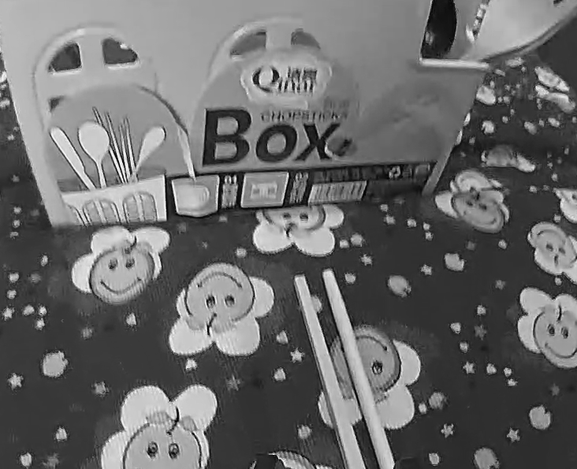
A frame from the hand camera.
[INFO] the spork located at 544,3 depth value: 0.161 m
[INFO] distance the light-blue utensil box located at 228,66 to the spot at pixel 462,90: 0.096 m
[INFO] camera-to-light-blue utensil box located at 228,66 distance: 0.156 m
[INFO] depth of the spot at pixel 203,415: 0.142 m
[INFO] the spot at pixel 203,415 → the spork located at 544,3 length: 0.198 m
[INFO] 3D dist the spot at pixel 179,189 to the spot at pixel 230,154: 0.026 m
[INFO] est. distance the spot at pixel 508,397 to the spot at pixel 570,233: 0.112 m
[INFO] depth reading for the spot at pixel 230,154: 0.183 m
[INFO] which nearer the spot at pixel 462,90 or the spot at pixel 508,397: the spot at pixel 508,397
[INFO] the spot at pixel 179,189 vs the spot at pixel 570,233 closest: the spot at pixel 179,189
